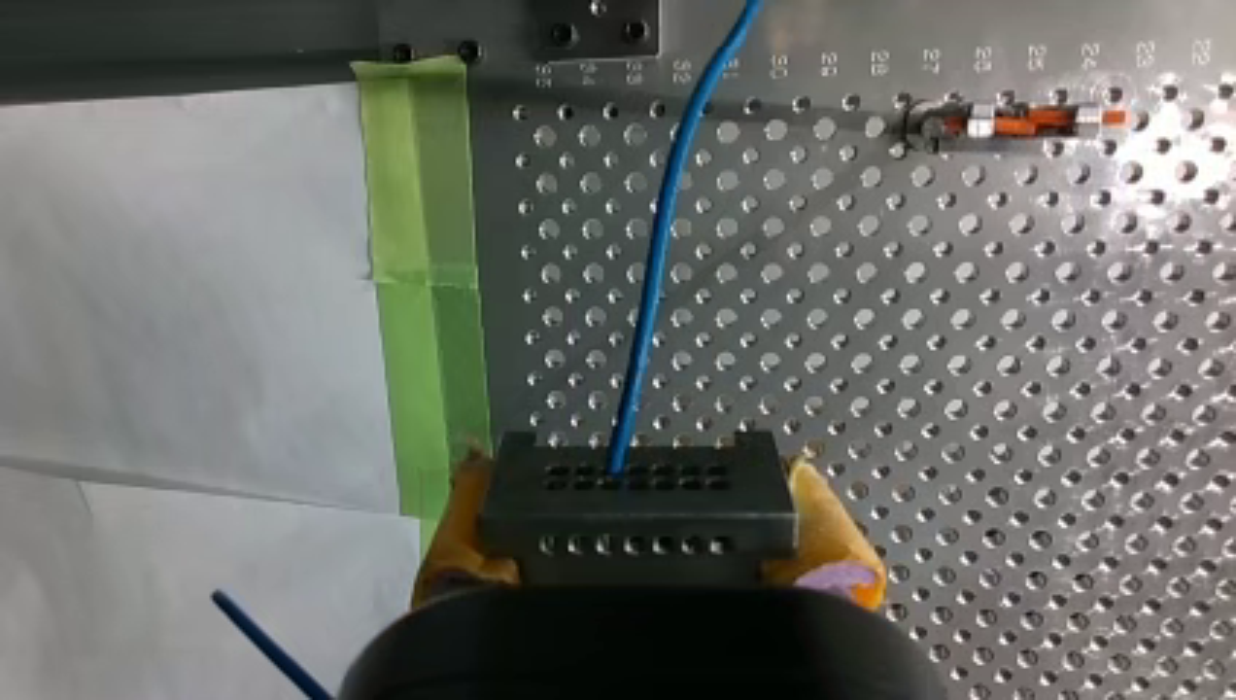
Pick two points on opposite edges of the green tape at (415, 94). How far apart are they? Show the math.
Actual span ≈ 4.9 cm
Opposite edges: (379, 301), (477, 292)
Apparent span = sqrt((477 - 379)^2 + (301 - 292)^2) = 98 px
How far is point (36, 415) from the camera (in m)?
0.475
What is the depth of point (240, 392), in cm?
44.4
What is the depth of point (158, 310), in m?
0.440
